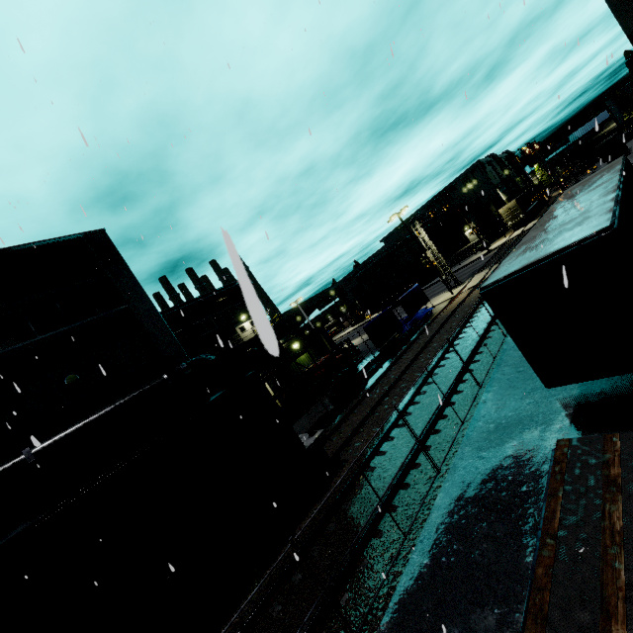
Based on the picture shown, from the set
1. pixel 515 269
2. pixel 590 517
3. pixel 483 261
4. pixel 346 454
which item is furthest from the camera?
pixel 483 261

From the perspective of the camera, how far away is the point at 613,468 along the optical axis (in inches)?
169

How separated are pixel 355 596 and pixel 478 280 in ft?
96.5

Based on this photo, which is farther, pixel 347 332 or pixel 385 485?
pixel 347 332

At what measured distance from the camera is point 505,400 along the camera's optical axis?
10.3 metres

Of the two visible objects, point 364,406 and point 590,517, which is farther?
point 364,406

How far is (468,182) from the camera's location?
7488 centimetres

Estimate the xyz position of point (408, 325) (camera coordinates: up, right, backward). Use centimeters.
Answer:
(-88, 866, -2962)

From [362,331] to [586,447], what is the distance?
50.5 metres

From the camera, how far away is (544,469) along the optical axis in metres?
7.05

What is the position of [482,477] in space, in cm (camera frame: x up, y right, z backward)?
(-389, 401, -767)

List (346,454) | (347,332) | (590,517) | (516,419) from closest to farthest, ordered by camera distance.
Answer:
(590,517), (516,419), (346,454), (347,332)

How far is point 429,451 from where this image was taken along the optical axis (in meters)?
9.52

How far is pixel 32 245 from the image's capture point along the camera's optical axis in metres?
13.8

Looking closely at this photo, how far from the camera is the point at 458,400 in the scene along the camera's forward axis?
1132cm

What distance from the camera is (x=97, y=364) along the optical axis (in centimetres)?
1352

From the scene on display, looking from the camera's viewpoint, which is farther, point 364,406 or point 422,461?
point 364,406

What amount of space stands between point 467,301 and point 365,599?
2255cm

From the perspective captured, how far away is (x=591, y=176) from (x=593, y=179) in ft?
7.75

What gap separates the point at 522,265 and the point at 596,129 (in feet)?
13.5

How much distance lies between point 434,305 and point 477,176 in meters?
57.0

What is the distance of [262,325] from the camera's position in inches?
20.2

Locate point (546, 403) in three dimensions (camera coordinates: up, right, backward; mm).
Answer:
(-2467, 6556, -9023)
